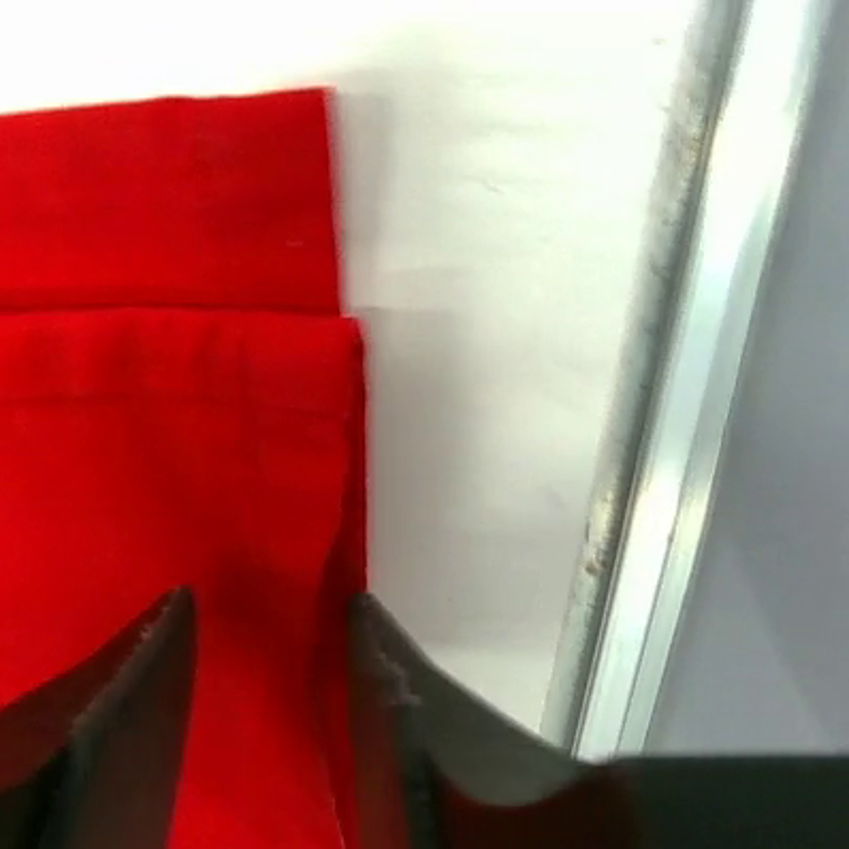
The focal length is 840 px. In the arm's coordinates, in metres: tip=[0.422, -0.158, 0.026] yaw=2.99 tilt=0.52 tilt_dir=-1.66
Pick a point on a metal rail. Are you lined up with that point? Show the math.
Metal rail: pixel (666, 423)
Going straight down, the gripper lands at: (270, 602)
Error right in the image ≈ 0.071 m
Error up in the image ≈ 0.033 m
Image right, in the arm's axes = (cos(yaw), sin(yaw)) = (cos(2.99), sin(2.99)) = (-0.989, 0.151)
Image up, in the arm's axes = (-sin(yaw), cos(yaw)) = (-0.151, -0.989)
Move = error right * image right + error up * image up = 0.071 * (-0.989, 0.151) + 0.033 * (-0.151, -0.989) = (-0.075, -0.022) m
Target = tip + move = (0.422, -0.158) + (-0.075, -0.022) = (0.347, -0.180) m
Distance to move = sqrt((-0.075)^2 + (-0.022)^2) = 0.078 m
Lined up (within 0.02 m)? 0.078 >= 0.02, so no
